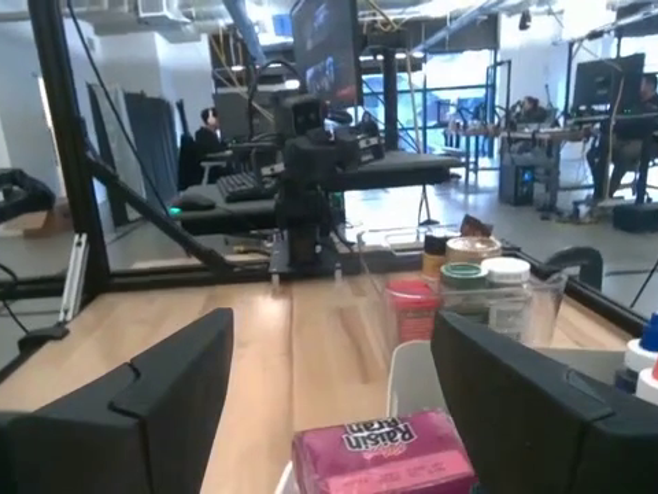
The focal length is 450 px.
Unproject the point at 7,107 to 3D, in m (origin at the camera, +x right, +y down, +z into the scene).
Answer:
(-3.192, -1.381, 4.182)

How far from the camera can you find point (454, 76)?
4.737 m

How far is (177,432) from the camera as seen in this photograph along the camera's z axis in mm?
70

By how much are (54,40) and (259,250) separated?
50.4cm

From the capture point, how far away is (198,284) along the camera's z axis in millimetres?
757

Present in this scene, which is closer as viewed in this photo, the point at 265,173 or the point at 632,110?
the point at 265,173

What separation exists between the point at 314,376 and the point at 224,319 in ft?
1.284

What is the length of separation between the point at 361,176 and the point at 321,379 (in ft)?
2.408

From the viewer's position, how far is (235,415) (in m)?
0.409

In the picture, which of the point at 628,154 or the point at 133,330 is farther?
the point at 628,154

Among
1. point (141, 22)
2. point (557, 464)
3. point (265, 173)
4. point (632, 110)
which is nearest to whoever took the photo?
point (557, 464)

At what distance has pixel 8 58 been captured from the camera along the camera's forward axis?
421.4 cm

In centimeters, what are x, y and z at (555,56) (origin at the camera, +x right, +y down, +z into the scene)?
(226.5, -190.4, 460.9)

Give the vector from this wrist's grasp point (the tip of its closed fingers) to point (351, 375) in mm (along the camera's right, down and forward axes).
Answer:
(20, 115, 359)

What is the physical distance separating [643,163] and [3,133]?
6013 millimetres

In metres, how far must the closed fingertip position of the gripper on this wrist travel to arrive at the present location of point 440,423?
0.112

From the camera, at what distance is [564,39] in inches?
180.03

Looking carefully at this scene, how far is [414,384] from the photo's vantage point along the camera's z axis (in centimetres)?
36.0

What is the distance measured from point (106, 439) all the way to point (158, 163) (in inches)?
226.85

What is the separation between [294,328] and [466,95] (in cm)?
474.6

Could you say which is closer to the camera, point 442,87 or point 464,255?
point 464,255

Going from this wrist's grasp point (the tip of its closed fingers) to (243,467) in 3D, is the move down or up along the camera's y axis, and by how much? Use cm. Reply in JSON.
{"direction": "down", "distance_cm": 15.5}

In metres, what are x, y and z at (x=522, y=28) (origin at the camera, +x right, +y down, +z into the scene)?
(1.925, -2.182, 4.566)

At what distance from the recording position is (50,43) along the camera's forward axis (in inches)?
25.07

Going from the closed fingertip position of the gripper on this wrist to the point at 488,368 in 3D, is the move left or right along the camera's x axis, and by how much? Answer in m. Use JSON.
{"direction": "right", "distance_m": 0.025}

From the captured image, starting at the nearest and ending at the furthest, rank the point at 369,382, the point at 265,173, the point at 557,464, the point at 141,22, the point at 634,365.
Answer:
the point at 557,464 → the point at 634,365 → the point at 369,382 → the point at 265,173 → the point at 141,22

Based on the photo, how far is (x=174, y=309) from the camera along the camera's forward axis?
0.661 metres
